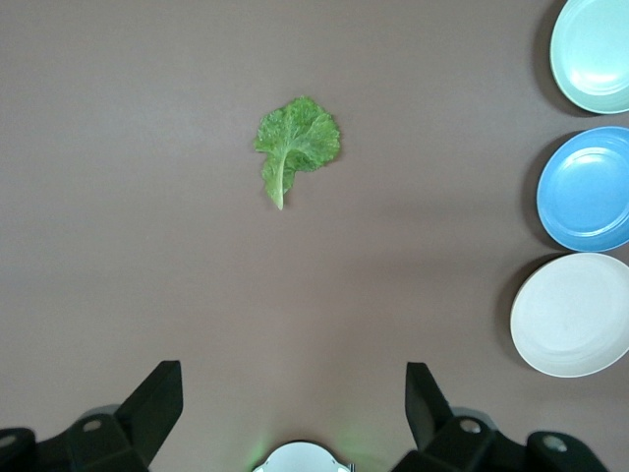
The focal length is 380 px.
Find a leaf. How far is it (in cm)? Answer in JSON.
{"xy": [298, 135], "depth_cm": 58.5}
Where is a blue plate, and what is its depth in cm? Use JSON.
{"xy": [584, 181], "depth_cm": 60.3}
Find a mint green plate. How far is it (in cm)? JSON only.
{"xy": [591, 33], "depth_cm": 55.7}
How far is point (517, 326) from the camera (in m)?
0.655
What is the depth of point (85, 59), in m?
0.576
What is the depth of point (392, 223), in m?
0.631
